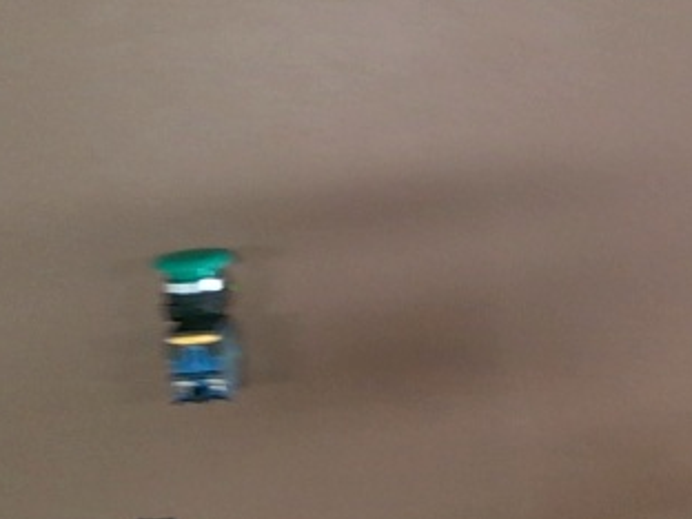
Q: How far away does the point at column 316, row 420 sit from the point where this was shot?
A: 509mm
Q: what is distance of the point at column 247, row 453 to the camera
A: 514mm
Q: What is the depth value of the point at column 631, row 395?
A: 501mm
